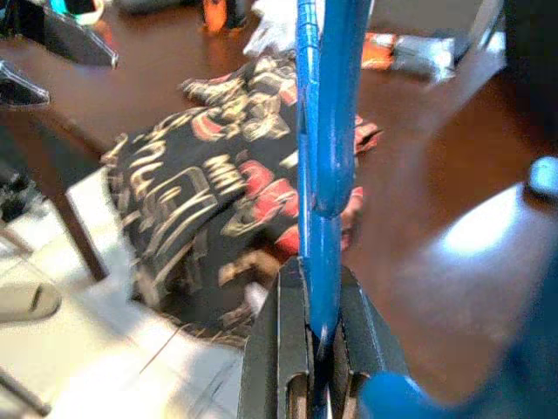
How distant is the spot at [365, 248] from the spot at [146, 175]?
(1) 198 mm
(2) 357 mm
(1) 198 mm
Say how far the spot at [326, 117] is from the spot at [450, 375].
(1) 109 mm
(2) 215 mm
(2) 215 mm
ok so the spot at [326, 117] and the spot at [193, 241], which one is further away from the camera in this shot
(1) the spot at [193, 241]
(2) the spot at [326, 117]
(1) the spot at [193, 241]
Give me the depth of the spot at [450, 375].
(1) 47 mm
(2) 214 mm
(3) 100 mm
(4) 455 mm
(2) 214 mm
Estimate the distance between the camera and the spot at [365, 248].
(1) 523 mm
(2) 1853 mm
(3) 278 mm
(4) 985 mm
(3) 278 mm
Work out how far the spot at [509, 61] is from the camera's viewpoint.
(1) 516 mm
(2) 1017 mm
(1) 516 mm
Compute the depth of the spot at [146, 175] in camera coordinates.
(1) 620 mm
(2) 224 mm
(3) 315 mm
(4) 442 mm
(3) 315 mm
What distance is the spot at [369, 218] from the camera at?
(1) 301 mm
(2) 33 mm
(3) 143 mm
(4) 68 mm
(1) 301 mm
